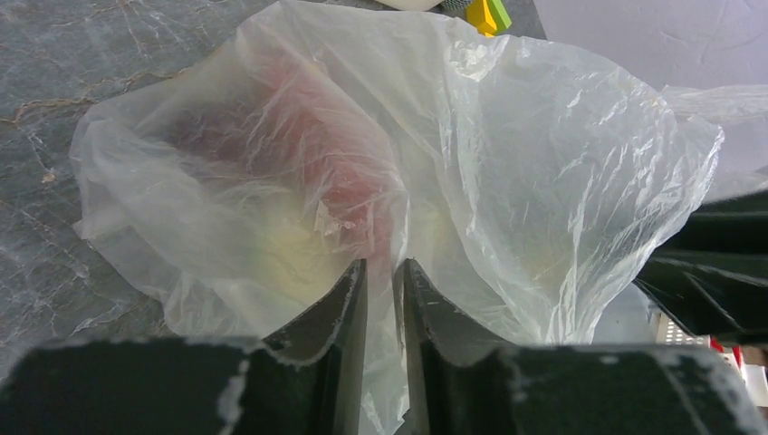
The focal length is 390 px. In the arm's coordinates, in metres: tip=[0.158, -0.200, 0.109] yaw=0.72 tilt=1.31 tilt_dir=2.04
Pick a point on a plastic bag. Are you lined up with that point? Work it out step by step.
Plastic bag: pixel (359, 104)
Spot straight below the gripper: (295, 287)
Error right in the picture ≈ -0.005 m (measured in the arm's xy plane; from this camera angle, the point appears right of the landing spot)
Error up in the picture ≈ 0.076 m
Picture right, in the arm's axes = (cos(yaw), sin(yaw)) = (cos(0.72), sin(0.72)) = (0.752, 0.659)
Picture up, in the arm's axes = (-sin(yaw), cos(yaw)) = (-0.659, 0.752)
Move = error right × picture right + error up × picture up = -0.005 × (0.752, 0.659) + 0.076 × (-0.659, 0.752) = (-0.054, 0.054) m
Target = tip + move = (0.158, -0.200) + (-0.054, 0.054) = (0.104, -0.146) m
Length of the move = √((-0.054)² + 0.054²) = 0.076 m
Lined up (within 0.02 m)? 0.076 ≥ 0.02, so no
